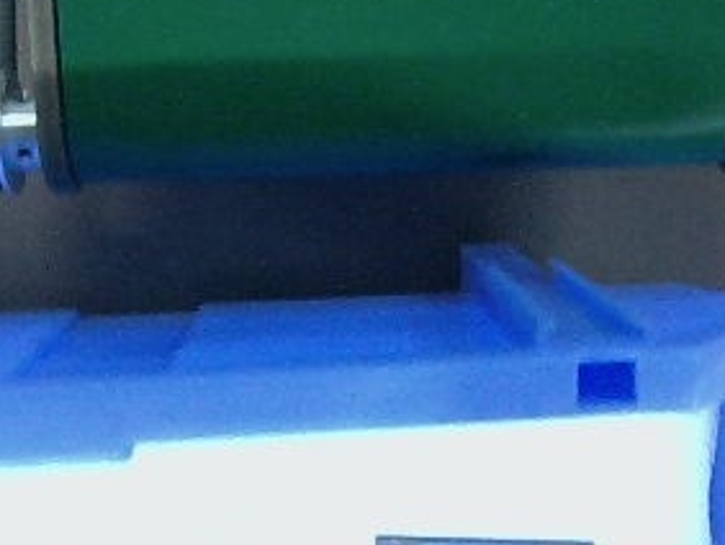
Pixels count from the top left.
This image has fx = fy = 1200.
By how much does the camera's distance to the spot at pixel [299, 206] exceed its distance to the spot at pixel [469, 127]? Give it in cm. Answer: 7.1 cm
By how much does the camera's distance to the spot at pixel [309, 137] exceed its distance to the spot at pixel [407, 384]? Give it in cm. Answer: 5.9 cm
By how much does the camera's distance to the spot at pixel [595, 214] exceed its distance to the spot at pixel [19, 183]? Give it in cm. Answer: 7.0 cm
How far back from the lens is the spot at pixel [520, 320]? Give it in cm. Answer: 24.3 cm
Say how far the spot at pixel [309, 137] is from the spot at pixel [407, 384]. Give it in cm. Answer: 7.8 cm
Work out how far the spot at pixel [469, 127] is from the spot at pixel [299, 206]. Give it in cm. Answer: 8.3 cm
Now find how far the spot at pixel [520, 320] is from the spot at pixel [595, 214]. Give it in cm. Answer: 10.0 cm
